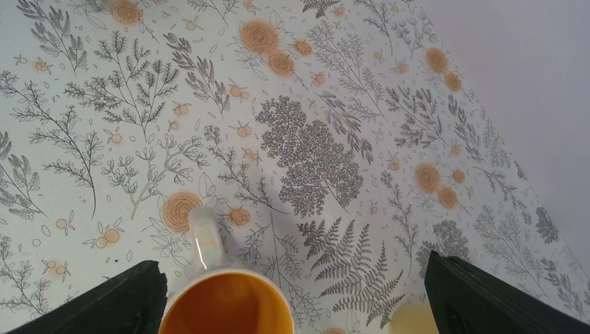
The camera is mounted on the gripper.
<question>Should you shift left or right to be lined up with the cream mug?
[a] right [b] left</question>
<answer>[b] left</answer>
<question>Up or down, and how much, to bring the fingers in line with the cream mug in the wrist camera picture?
[a] 16.7 centimetres up [b] 16.7 centimetres down</question>
<answer>[b] 16.7 centimetres down</answer>
<question>Tell me the distance between the camera and the cream mug.
[a] 42.5 centimetres [b] 28.8 centimetres</question>
<answer>[b] 28.8 centimetres</answer>
